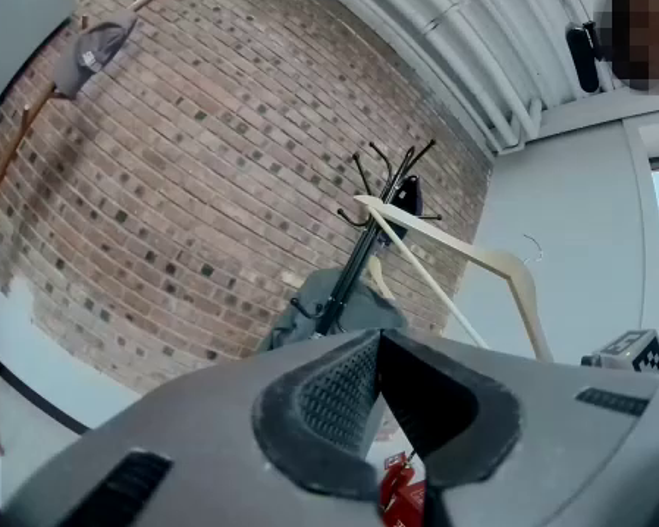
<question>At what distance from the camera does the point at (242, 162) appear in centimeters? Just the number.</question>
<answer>80.5</answer>
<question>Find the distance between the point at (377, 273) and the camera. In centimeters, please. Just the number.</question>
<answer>73.9</answer>
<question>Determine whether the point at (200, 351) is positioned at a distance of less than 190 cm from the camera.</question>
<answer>Yes</answer>
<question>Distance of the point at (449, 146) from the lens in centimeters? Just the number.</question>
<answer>117.6</answer>
